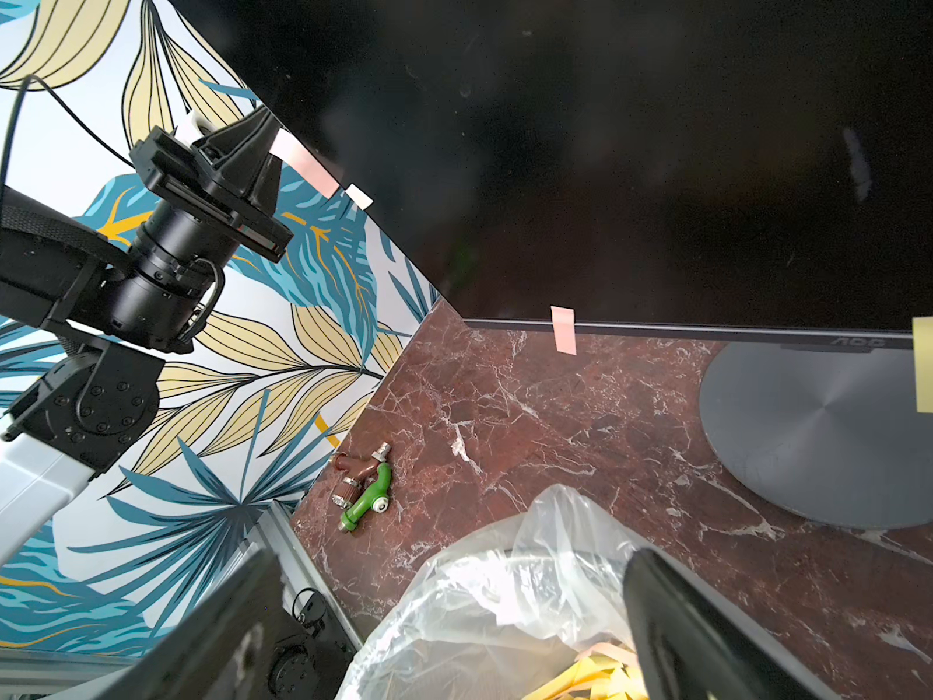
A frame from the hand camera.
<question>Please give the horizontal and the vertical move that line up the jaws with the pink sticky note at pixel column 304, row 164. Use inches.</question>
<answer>4.6 inches left and 2.7 inches up.</answer>
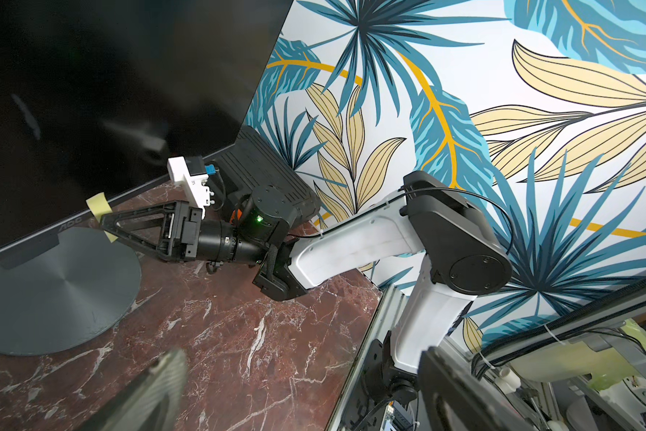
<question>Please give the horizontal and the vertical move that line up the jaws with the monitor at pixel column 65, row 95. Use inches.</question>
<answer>7.2 inches left and 3.2 inches up.</answer>
